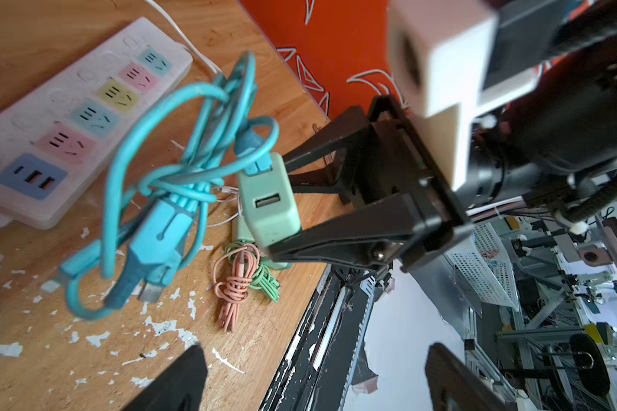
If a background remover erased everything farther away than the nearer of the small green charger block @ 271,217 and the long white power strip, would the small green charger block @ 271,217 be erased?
No.

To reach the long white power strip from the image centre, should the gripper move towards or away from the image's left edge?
Towards.

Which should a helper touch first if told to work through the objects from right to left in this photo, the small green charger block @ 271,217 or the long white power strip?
The small green charger block.

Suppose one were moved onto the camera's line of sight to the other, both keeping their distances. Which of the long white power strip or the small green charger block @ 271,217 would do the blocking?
The small green charger block.

